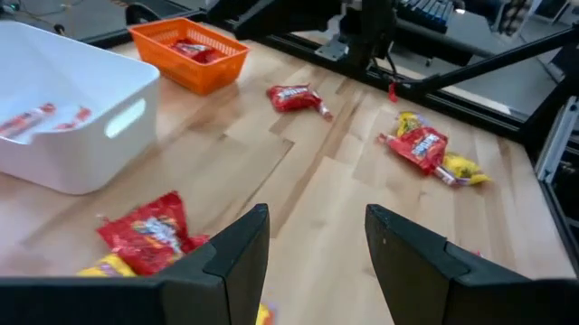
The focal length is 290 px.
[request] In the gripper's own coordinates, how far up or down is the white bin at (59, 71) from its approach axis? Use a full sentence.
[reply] In the tool frame, the up-or-down offset from the tool line to the white bin at (59, 71) is 4.3 cm up.
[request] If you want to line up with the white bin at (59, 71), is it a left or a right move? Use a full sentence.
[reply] The lateral correction needed for the white bin at (59, 71) is to the left.
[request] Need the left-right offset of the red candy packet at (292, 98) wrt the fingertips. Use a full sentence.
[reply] Seen from the wrist camera, the red candy packet at (292, 98) is offset from the fingertips by 1.1 cm to the left.
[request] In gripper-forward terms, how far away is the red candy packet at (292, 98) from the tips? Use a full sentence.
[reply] Projected onto the approach axis, the distance from the fingertips to the red candy packet at (292, 98) comes to 37.4 cm.
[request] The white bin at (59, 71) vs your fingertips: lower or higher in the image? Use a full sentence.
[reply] The white bin at (59, 71) is higher in the image.
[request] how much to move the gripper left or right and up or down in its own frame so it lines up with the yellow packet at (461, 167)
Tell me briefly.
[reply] Shift 23.1 cm to the right and 8.9 cm down.
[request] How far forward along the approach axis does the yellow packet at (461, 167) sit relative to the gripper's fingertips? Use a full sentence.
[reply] To be level with the yellow packet at (461, 167), the gripper must still advance 29.4 cm.
